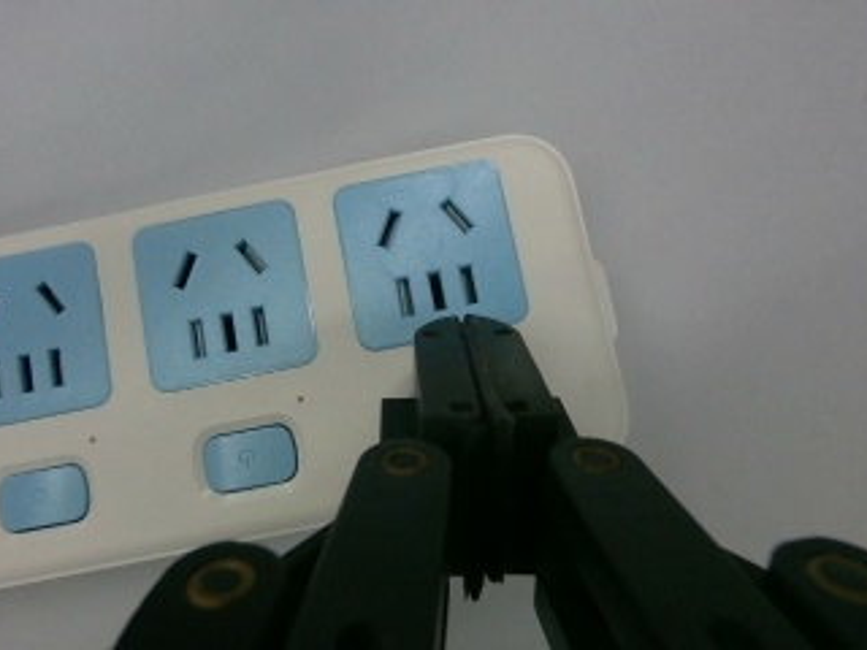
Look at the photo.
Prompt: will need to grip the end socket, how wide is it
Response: Somewhere near 34mm.

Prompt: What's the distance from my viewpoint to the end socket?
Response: The depth is 116mm.

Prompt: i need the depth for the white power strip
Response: The camera is 115mm from the white power strip.

